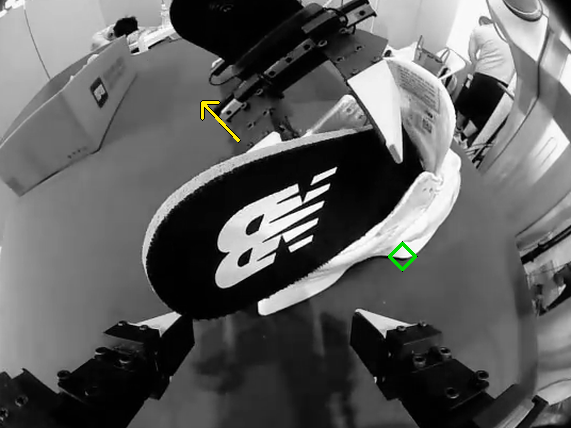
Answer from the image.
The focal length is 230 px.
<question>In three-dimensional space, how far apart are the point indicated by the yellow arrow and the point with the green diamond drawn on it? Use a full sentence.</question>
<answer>A straight line from the point indicated by the yellow arrow to the point with the green diamond drawn on it would be 36.9 cm long.</answer>
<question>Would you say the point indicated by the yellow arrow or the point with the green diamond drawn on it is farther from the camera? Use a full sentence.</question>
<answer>In terms of distance to the camera, between the point indicated by the yellow arrow and the point with the green diamond drawn on it the larger belongs to the point indicated by the yellow arrow.</answer>
